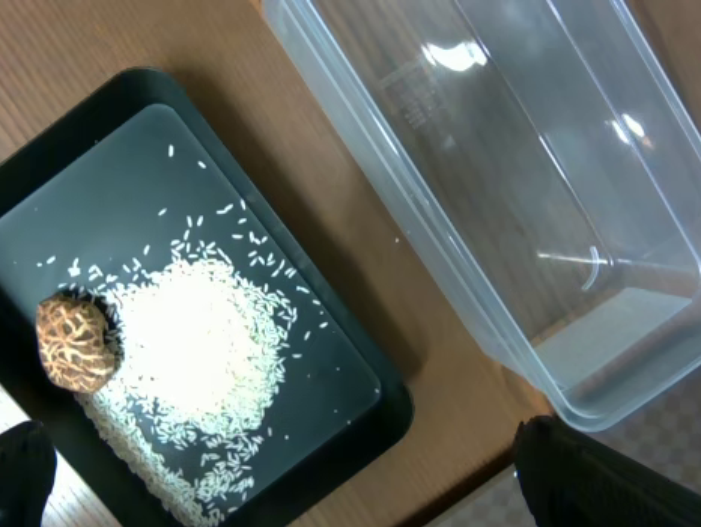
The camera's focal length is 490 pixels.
In the direction the gripper is pointing, how far off is the black tray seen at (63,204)?
Answer:
22.8 cm
Estimate how far the black tray sits to the left or right of the gripper tips.
Answer:
left: 14.3 cm
